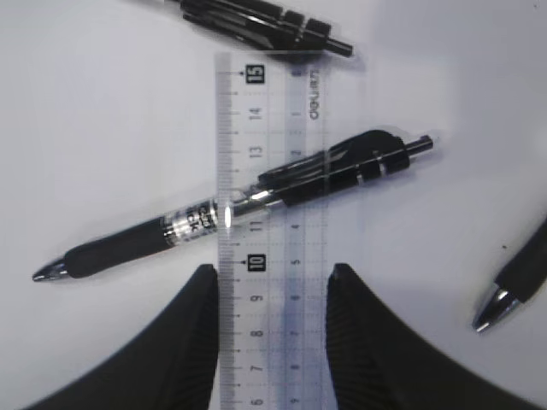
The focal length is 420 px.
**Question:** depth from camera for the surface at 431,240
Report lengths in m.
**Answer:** The estimated depth of the surface at 431,240 from the camera is 0.146 m.

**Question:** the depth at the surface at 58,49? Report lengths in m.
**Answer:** The camera's distance to the surface at 58,49 comes out to 0.156 m.

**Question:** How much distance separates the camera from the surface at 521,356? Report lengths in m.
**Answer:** The depth of the surface at 521,356 is 0.145 m.

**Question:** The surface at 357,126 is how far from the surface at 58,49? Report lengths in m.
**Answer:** A straight line from the surface at 58,49 to the surface at 357,126 would be 0.113 m long.

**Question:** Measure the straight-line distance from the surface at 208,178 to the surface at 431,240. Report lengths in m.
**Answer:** A straight line from the surface at 208,178 to the surface at 431,240 would be 0.081 m long.

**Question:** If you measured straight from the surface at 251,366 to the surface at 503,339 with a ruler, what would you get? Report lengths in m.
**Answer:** The actual distance between the surface at 251,366 and the surface at 503,339 is close to 0.087 m.

